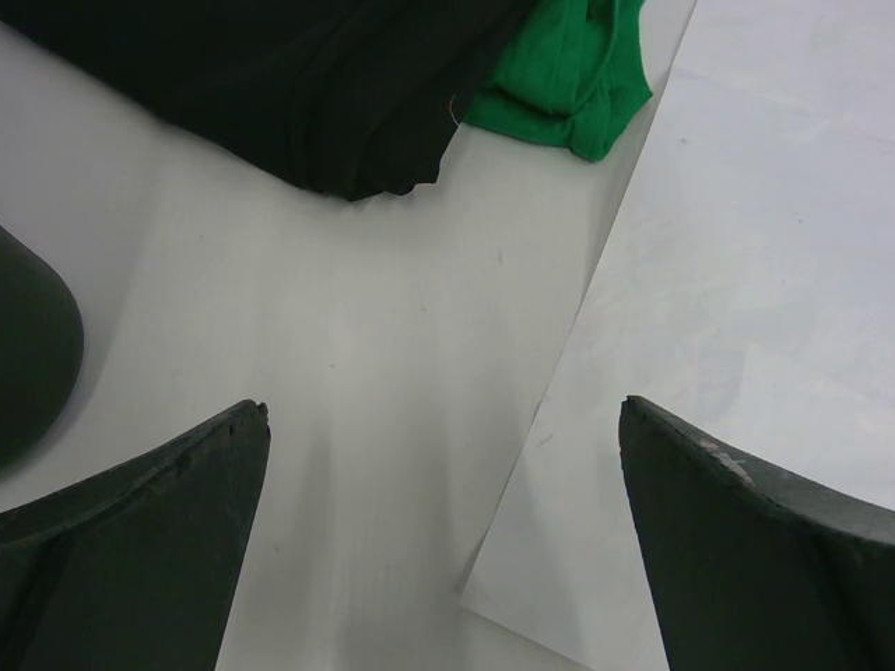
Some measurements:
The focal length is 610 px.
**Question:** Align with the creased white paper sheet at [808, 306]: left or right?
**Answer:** right

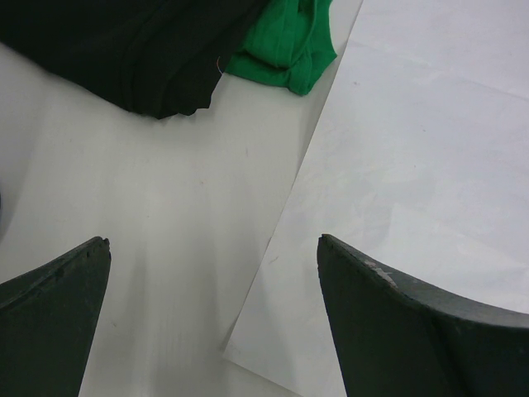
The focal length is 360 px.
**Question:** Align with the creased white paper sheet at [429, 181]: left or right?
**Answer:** right

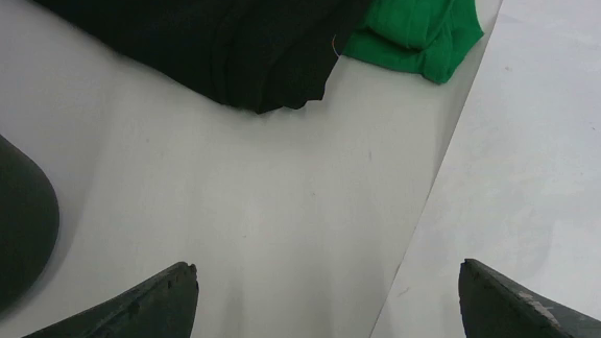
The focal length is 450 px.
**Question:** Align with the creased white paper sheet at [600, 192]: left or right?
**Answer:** right

